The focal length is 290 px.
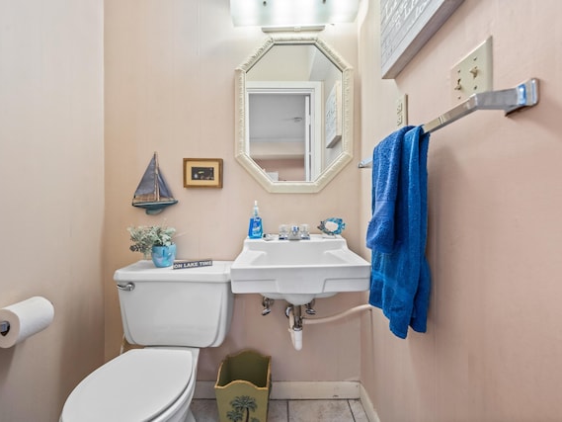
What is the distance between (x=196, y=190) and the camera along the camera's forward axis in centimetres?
146

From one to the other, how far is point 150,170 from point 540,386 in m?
1.52

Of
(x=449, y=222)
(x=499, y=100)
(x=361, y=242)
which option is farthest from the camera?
(x=361, y=242)

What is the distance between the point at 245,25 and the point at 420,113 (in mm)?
1026

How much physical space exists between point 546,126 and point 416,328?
21.9 inches

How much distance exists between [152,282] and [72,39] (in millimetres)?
1074

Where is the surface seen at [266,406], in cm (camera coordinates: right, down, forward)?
(-6, 83, 123)

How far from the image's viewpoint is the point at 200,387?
147 cm

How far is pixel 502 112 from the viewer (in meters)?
0.54

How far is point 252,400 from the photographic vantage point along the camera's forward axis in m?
1.23

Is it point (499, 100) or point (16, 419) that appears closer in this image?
point (499, 100)

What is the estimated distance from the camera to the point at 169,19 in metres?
1.45

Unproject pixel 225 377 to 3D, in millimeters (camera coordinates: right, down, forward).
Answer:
(-269, 807, 1404)

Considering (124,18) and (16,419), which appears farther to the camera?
(124,18)

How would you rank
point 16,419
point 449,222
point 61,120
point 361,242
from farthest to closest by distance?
1. point 361,242
2. point 61,120
3. point 16,419
4. point 449,222

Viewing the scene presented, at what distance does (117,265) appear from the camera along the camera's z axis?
146 centimetres

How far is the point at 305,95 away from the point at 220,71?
0.45m

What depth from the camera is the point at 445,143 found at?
725 millimetres

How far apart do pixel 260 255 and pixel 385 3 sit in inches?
40.9

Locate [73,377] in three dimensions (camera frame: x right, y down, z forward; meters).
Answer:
(-0.88, 0.70, 1.21)

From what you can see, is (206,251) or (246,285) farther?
(206,251)

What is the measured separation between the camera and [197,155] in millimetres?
1464

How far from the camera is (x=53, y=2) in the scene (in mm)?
1110
